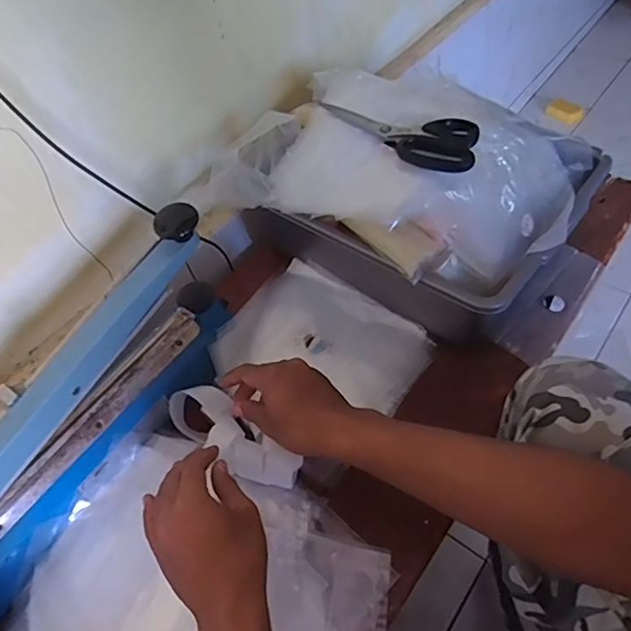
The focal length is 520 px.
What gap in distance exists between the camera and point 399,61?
0.987m

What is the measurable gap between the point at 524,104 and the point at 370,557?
132.2 centimetres

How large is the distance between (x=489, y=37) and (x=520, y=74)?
0.206 m

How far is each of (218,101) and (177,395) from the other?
0.405 m

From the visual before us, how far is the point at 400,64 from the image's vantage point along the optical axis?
0.986 meters

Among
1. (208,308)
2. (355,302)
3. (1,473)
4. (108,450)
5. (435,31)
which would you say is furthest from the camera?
(435,31)

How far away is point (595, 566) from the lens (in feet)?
1.160

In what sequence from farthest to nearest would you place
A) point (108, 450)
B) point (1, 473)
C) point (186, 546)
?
point (108, 450) → point (1, 473) → point (186, 546)

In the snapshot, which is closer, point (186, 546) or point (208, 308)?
point (186, 546)

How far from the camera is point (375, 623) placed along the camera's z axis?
1.498 ft

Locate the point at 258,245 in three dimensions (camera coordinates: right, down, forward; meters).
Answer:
(-0.081, -0.099, 0.741)

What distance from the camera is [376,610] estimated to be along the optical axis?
46.2 cm

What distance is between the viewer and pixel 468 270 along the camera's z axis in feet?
1.724

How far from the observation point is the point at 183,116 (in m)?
0.684

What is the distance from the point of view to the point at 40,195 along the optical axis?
0.564 metres

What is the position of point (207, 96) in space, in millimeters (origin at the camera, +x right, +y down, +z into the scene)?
(-144, -293, 695)

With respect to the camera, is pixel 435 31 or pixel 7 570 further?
pixel 435 31

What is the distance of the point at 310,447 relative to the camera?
46.8 centimetres

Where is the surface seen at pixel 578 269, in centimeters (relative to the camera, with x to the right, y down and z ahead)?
(34.2, -6.0, 67.8)

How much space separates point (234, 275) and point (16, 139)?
1.044 ft

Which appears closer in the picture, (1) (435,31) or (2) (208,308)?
(2) (208,308)

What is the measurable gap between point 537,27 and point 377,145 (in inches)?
40.09

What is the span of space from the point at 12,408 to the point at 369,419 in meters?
0.320
